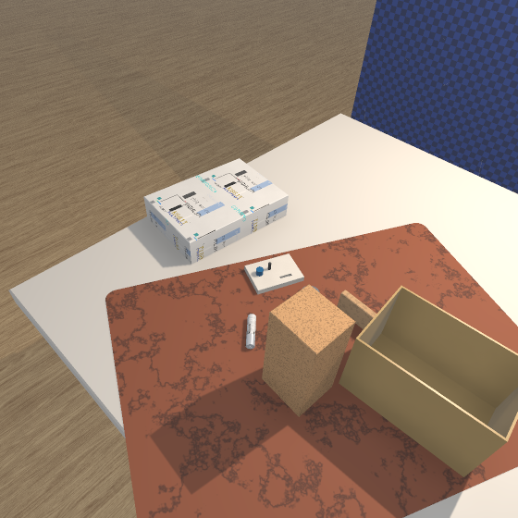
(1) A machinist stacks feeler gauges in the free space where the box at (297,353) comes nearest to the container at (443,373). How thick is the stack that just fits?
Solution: about 0.01 m
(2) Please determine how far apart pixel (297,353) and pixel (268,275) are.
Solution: about 0.20 m
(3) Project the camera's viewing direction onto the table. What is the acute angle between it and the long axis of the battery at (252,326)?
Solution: about 1°
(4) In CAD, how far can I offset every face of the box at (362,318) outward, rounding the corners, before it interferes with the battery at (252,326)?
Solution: about 0.11 m
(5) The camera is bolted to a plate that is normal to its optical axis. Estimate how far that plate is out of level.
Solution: about 44°
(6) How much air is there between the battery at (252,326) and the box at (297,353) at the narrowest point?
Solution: about 0.03 m
